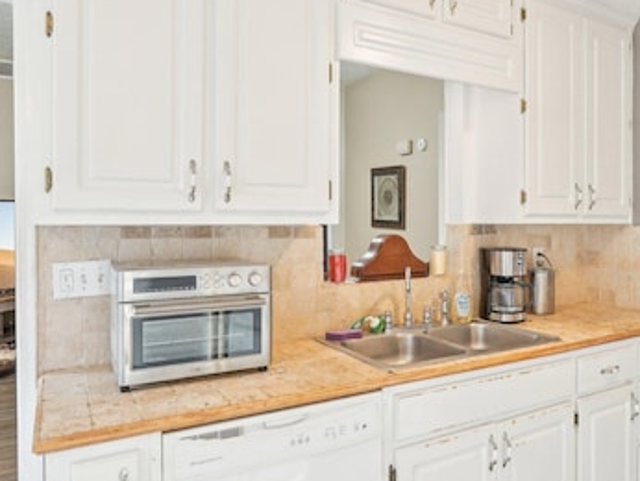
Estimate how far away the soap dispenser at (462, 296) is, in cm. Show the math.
Edge pixels: (462, 261), (462, 323)
Physical span ≈ 28.7 cm
Span in pixels = 323 - 261 = 62 px
Focal length ≈ 560 px
Depth = focal length × physical span / span in pixels = 560 × 28.7 / 62 = 259.2 cm
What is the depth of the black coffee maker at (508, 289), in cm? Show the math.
Edge pixels: (505, 246), (505, 322)
Physical span ≈ 35.3 cm
Span in pixels = 322 - 246 = 76 px
Depth = focal length × physical span / span in pixels = 560 × 35.3 / 76 = 260.1 cm
